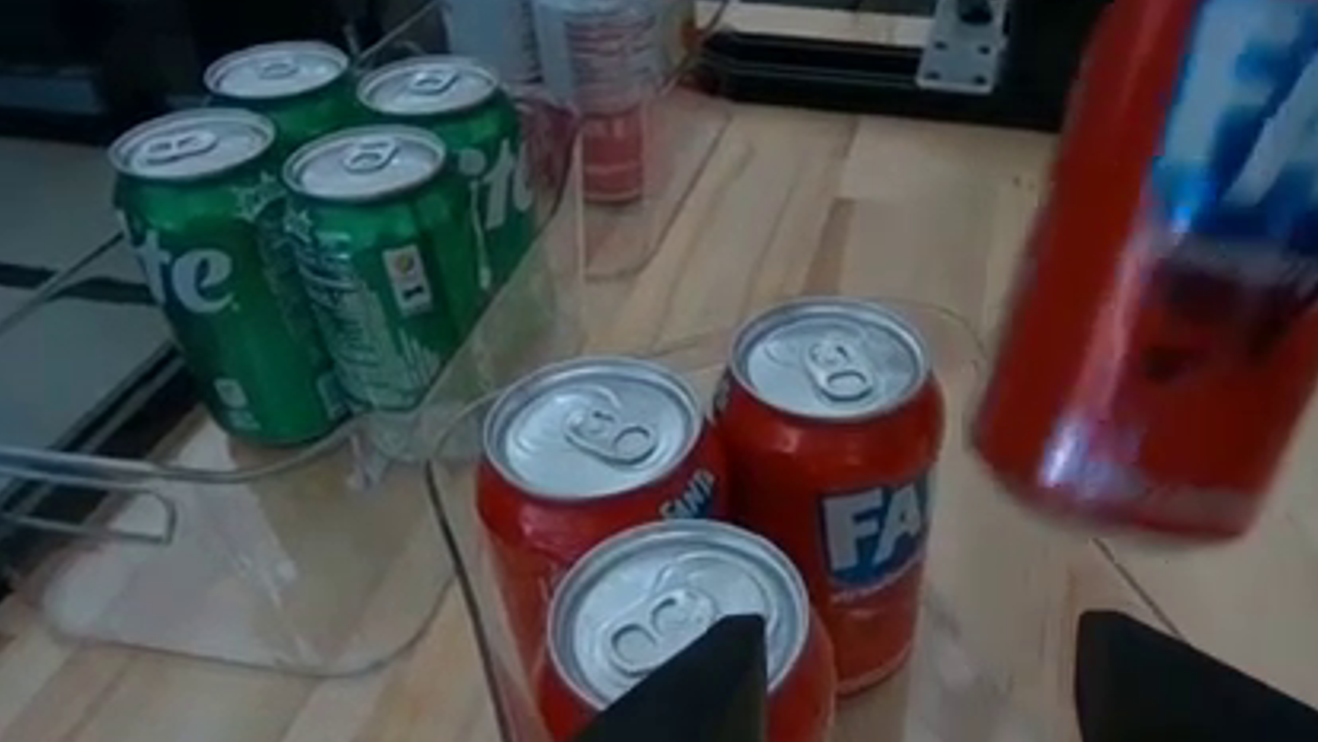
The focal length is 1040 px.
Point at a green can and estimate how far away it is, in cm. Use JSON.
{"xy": [195, 167], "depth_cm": 35.6}
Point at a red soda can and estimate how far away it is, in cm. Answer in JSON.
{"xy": [1271, 74], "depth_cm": 17.0}
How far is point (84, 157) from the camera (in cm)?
252.3
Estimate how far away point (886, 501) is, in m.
0.279
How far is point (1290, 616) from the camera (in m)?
0.383
